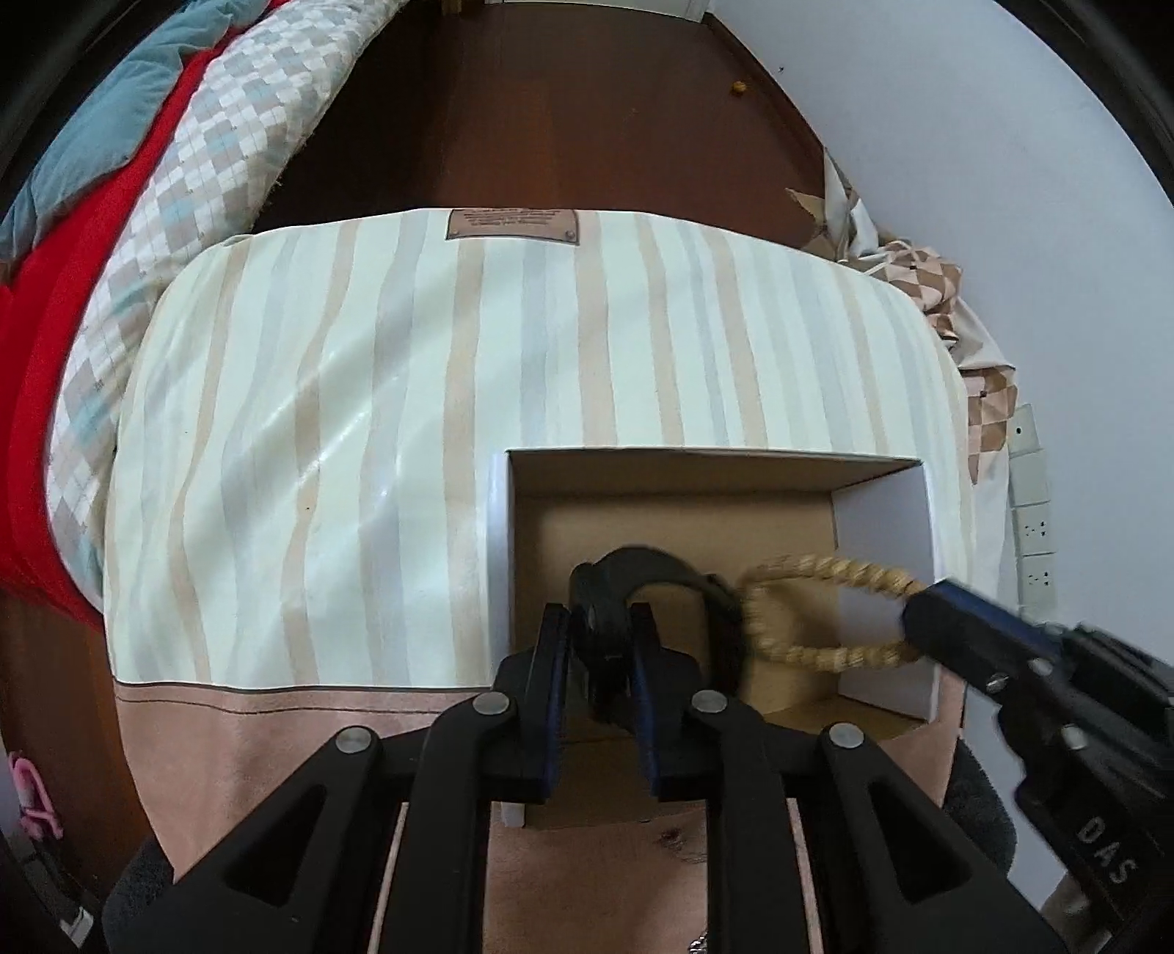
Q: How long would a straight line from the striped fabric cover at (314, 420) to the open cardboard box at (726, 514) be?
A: 8.0 inches or so.
